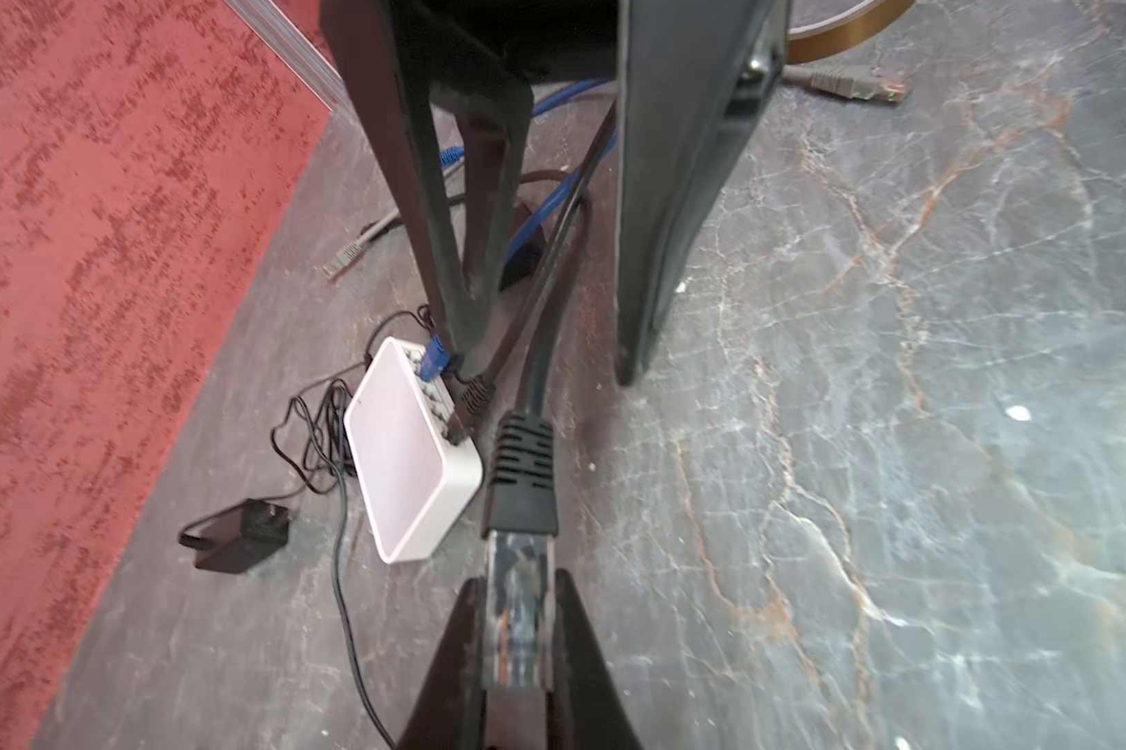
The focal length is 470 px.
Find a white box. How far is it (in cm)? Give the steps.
Pixel: (420, 474)
Opposite edges: (383, 341), (439, 542)
Size in pixels = sqrt((439 - 383)^2 + (542 - 341)^2) = 209 px
True size: about 11.3 cm
Depth = focal length * true size / size in pixels = 470 * 11.3 / 209 = 25.4 cm
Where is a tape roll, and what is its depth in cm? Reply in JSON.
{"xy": [819, 39], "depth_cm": 24.4}
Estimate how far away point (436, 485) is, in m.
0.23
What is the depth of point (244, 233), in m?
0.60
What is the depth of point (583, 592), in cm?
19.7
